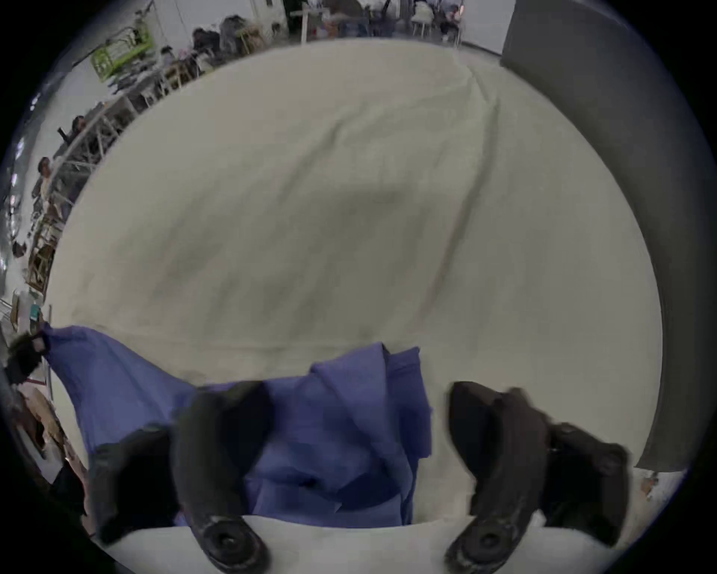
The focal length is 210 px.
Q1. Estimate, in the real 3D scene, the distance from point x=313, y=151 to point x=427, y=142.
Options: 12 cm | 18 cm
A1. 12 cm

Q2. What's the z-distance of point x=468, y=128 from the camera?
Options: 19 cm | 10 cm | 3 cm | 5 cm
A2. 19 cm

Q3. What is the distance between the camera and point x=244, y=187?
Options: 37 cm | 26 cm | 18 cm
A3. 18 cm

